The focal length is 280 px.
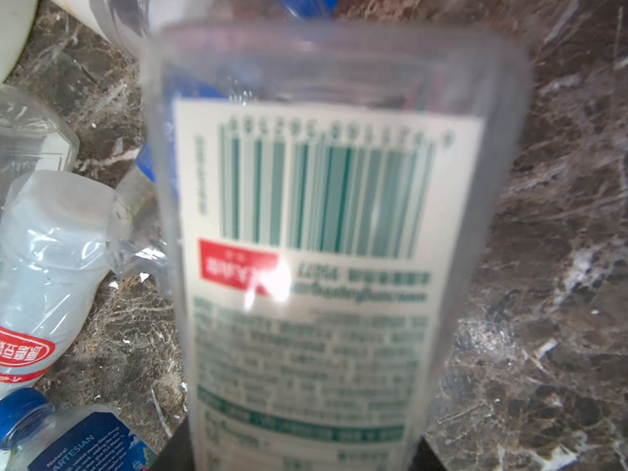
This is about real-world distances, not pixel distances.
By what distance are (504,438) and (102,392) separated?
0.269 m

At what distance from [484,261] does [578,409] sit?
0.080m

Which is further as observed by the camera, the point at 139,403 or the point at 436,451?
the point at 139,403

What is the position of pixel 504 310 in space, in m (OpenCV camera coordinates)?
(0.093, 0.035, 0.147)

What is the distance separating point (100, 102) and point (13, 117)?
4.7 cm

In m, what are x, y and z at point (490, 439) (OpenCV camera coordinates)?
(0.092, 0.101, 0.153)

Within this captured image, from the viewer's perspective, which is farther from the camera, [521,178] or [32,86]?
[32,86]

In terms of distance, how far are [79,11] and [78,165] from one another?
0.101m

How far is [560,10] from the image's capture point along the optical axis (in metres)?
0.133

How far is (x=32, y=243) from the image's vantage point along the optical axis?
4.94 inches

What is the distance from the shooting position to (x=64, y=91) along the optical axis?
0.614 ft

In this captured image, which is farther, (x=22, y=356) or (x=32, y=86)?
(x=32, y=86)

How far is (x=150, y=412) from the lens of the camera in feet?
0.649

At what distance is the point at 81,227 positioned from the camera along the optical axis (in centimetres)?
13.3

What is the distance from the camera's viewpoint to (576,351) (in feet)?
0.467

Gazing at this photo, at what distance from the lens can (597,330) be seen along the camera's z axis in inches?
5.50

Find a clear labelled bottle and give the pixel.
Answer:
(329,244)

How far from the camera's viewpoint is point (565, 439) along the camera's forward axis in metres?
0.146
